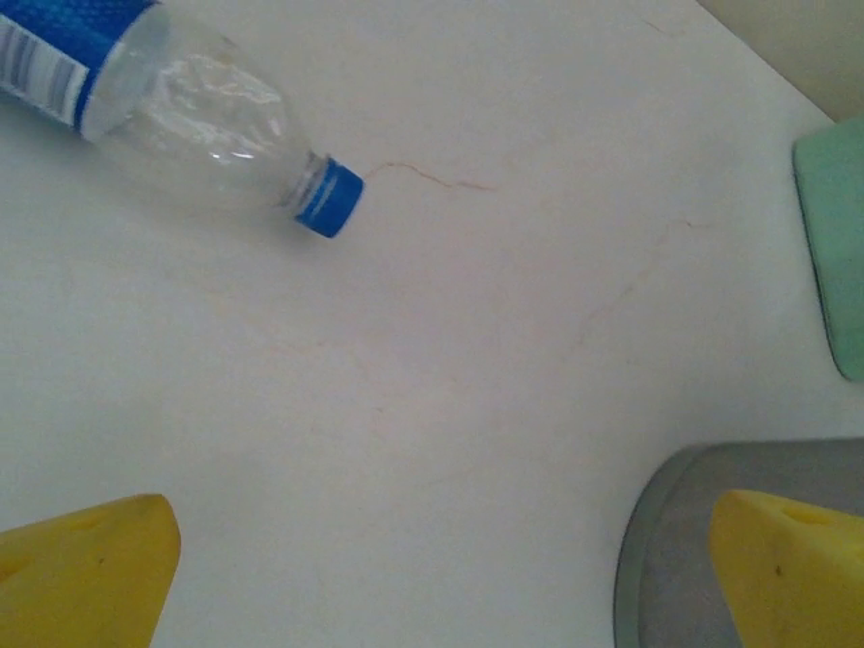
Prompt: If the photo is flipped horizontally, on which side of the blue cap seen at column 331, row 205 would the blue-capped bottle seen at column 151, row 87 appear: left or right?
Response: Right.

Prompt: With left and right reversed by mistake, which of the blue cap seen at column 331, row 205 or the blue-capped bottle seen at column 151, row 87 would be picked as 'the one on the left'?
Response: The blue cap.

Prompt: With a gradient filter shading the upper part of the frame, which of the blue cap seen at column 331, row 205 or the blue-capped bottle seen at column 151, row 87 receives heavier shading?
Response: The blue-capped bottle.

